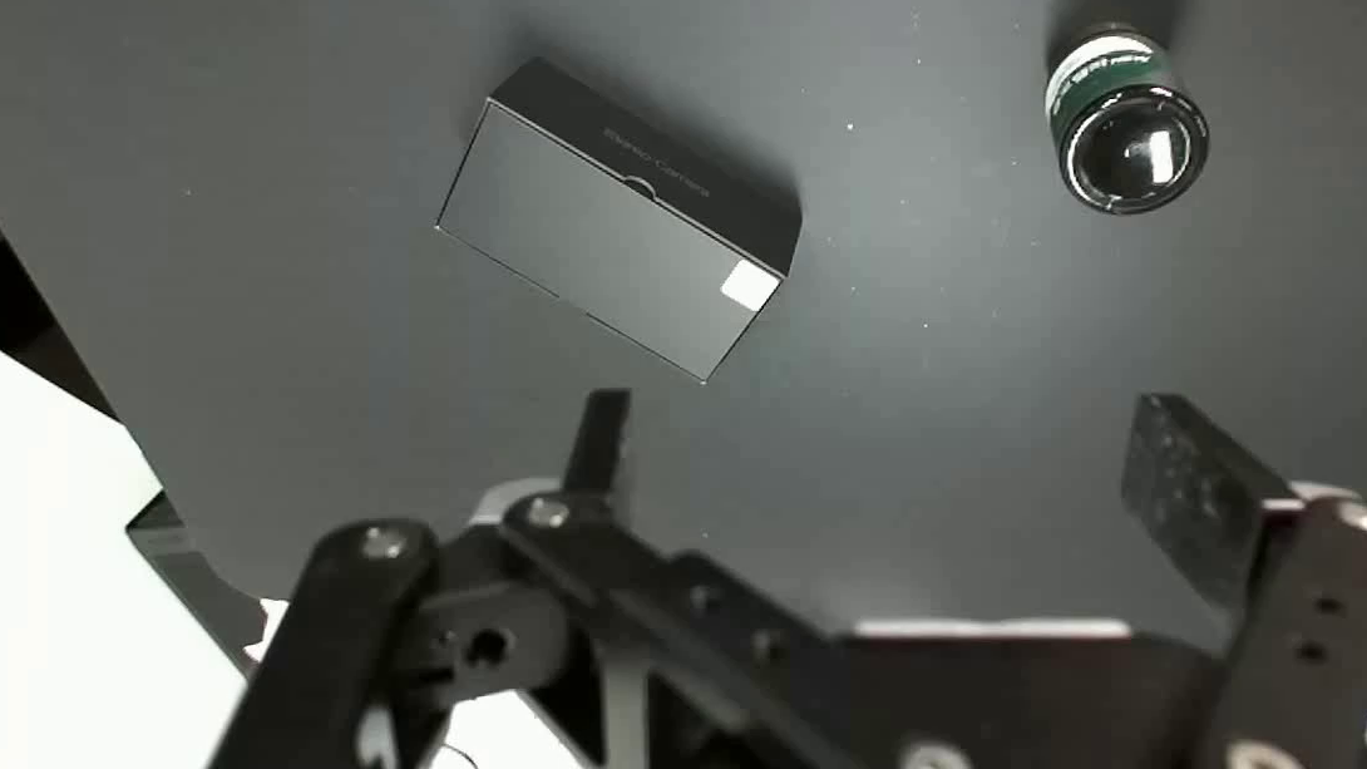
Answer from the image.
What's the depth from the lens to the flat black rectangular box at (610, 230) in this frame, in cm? 55.4
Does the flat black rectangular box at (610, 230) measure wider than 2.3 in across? yes
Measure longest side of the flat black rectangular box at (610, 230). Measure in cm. 19.9
